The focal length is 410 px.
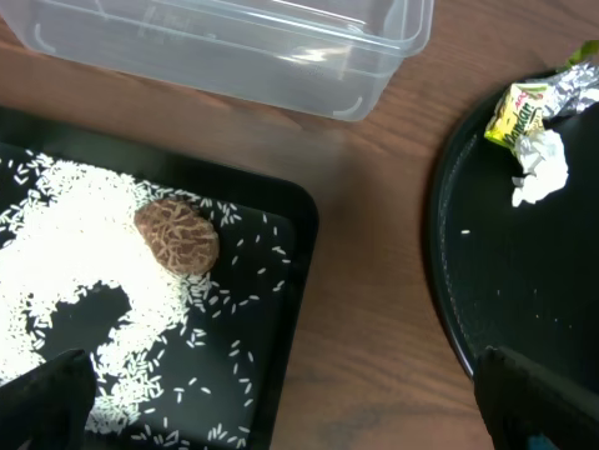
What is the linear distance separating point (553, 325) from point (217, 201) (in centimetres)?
26.5

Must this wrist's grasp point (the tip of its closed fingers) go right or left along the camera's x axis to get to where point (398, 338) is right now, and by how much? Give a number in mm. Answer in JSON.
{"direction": "right", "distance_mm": 74}

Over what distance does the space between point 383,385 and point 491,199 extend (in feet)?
0.56

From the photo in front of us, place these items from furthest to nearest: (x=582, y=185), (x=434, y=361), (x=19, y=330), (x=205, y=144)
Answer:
(x=582, y=185) > (x=205, y=144) > (x=434, y=361) > (x=19, y=330)

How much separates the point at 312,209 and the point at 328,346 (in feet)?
0.33

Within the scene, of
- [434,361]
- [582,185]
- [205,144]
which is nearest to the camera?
[434,361]

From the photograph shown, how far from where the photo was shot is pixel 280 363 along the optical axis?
0.874 feet

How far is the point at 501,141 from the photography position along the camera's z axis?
1.095 ft

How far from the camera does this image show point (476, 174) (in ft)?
1.10

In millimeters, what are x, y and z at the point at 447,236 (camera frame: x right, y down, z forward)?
(113, 9, 314)

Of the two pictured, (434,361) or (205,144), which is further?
(205,144)

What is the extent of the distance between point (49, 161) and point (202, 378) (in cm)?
19.2

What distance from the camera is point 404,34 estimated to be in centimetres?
26.0

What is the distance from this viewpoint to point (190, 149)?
313 millimetres

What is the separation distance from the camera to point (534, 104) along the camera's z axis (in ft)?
1.09

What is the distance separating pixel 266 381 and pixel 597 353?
243mm

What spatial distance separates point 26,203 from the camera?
27.8 centimetres

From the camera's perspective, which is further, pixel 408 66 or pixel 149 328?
pixel 408 66

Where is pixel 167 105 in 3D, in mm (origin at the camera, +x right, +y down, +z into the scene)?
(-106, -96, 323)

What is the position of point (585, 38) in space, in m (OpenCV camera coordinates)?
(0.288, -0.188, 0.414)

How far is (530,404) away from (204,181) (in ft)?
0.85

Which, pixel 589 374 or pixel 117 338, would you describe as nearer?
pixel 117 338

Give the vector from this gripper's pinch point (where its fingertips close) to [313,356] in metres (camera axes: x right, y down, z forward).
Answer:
(0.014, 0.056, 0.182)

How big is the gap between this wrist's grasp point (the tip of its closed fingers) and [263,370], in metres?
0.18

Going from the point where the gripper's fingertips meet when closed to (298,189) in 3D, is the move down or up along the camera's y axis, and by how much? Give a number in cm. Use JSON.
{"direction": "up", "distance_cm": 6.0}

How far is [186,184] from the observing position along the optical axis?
29.8cm

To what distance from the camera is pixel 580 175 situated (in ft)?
1.16
